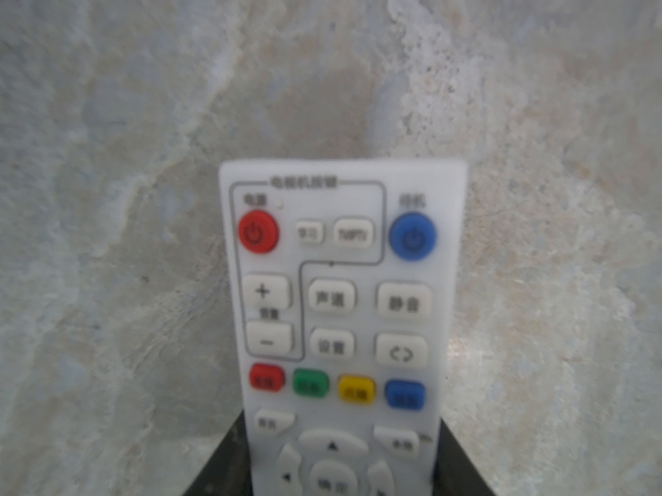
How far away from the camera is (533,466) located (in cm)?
11.3

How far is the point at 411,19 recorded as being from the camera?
7.7cm

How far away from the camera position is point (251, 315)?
0.199ft

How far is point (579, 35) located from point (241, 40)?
9.7 centimetres

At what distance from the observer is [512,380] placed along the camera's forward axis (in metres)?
0.10

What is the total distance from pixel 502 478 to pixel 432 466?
3.31 inches

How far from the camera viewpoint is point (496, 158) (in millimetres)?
86

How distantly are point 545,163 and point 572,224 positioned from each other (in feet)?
0.07

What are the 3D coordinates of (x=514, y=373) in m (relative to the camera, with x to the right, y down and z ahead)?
(0.070, 0.045, 0.103)

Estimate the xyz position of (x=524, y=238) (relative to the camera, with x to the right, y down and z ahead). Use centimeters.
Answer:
(6.5, -0.3, 9.3)

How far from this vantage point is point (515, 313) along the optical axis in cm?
9.8

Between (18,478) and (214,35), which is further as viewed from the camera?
(18,478)

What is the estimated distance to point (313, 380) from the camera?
0.06 meters

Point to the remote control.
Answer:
(341, 301)

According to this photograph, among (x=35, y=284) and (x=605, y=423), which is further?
(x=605, y=423)

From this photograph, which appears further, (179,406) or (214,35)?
(179,406)

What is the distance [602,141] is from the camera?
0.09 meters

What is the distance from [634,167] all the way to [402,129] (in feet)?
0.26
